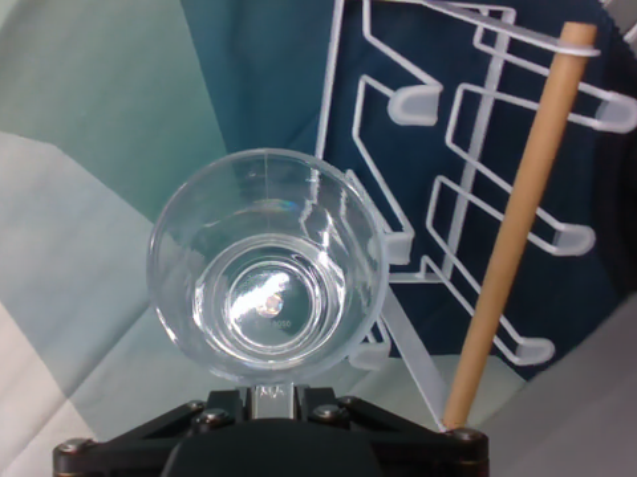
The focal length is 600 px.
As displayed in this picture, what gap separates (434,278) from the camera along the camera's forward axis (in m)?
0.547

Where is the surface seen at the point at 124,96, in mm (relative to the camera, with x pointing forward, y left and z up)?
(408, 135, 99)

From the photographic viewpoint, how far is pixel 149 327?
0.495 metres

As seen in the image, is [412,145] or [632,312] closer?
[412,145]

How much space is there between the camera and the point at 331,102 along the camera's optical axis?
449 millimetres

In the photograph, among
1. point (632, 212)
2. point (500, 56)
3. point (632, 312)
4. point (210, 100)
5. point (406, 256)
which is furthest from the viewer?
point (632, 312)

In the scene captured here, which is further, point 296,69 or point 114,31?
point 296,69

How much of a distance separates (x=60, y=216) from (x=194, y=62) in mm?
150

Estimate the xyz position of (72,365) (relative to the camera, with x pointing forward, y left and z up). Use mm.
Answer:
(490, 204, -105)

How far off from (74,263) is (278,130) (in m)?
0.186

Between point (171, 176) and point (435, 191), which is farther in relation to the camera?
point (435, 191)

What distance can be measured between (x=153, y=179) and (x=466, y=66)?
10.00 inches

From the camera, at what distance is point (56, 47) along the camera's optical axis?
1.256 ft

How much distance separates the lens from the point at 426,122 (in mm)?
304

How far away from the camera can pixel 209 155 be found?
17.48 inches

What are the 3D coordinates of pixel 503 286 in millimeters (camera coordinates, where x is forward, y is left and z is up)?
(328, -98, -26)

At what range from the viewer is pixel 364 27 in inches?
16.99

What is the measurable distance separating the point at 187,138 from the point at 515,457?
0.538m

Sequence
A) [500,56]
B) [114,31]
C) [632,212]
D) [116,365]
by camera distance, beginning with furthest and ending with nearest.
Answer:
[632,212]
[116,365]
[500,56]
[114,31]

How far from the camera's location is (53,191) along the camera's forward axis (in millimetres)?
423

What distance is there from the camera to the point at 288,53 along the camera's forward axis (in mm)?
427

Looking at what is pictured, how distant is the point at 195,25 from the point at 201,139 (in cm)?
8.0

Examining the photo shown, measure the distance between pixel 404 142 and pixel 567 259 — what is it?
8.84 inches
